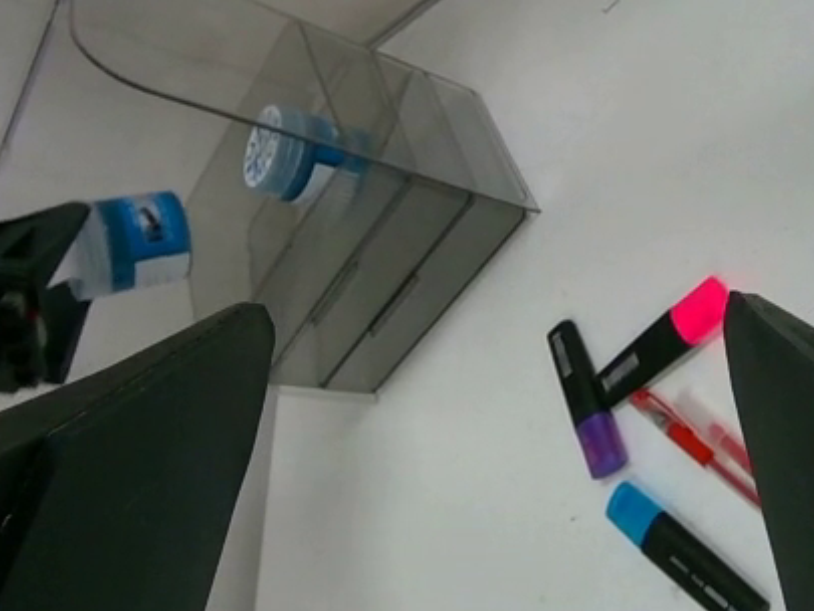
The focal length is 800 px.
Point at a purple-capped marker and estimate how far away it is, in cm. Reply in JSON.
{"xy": [593, 423], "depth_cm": 48.7}
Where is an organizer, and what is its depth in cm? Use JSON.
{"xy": [63, 67], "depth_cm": 72.3}
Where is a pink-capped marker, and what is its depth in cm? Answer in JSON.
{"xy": [692, 322], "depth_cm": 44.7}
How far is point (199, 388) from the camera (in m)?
0.117
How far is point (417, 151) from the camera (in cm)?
55.5
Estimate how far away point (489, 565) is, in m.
0.547
